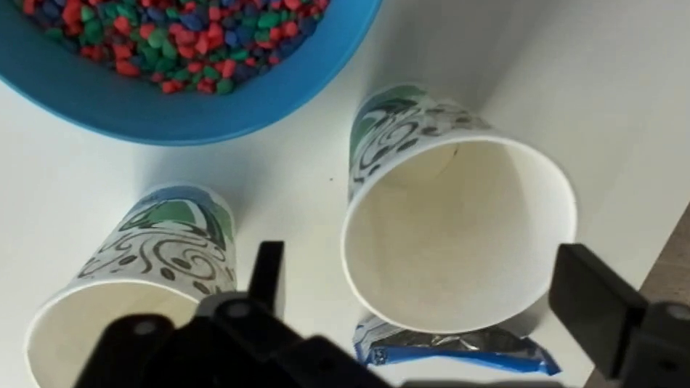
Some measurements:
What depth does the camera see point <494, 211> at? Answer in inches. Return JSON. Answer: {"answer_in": 9.8}
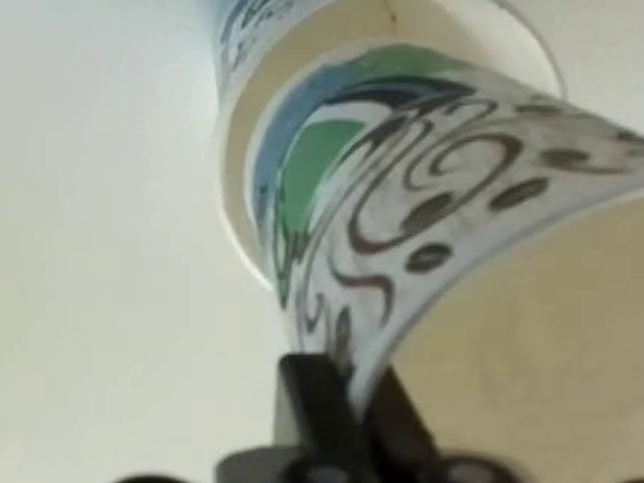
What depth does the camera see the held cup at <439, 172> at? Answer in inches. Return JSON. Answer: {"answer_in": 6.9}
